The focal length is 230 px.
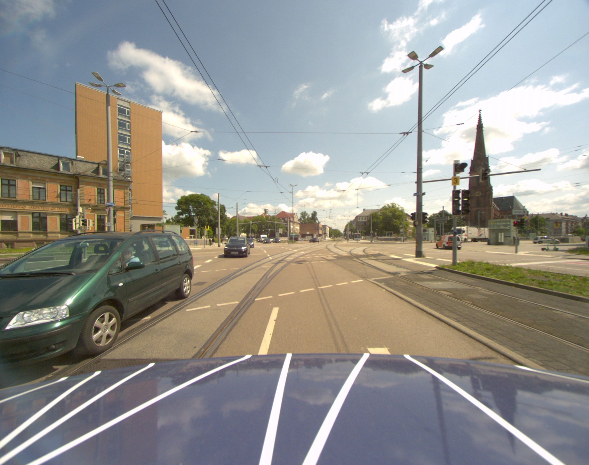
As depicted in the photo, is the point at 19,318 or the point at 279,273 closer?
the point at 19,318

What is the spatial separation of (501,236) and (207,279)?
50.0 m

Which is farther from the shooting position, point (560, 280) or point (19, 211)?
point (19, 211)

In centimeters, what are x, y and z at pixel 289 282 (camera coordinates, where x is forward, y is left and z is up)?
(857, 20, -188)

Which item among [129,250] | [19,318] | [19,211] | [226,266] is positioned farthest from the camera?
[19,211]

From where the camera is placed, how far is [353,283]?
817 centimetres

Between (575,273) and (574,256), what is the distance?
44.7 ft

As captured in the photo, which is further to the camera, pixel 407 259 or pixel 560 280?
pixel 407 259

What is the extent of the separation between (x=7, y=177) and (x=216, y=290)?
4137 cm

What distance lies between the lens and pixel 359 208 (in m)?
31.1

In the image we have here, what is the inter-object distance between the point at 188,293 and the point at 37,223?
153ft

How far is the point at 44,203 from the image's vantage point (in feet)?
101

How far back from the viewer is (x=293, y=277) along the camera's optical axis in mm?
9616

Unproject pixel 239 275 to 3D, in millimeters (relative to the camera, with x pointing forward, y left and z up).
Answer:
(10271, 2486, -1960)

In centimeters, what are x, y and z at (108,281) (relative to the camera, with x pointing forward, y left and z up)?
(334, 278, -74)

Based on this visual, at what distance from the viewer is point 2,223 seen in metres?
28.4

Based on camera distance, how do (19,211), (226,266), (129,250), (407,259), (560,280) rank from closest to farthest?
(129,250) < (560,280) < (226,266) < (407,259) < (19,211)

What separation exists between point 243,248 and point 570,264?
2137cm

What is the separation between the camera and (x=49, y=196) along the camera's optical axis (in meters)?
31.3

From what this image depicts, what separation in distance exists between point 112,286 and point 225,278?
247 inches

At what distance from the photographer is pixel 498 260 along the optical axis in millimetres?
16321

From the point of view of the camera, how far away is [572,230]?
50.7 metres

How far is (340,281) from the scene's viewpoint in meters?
8.76
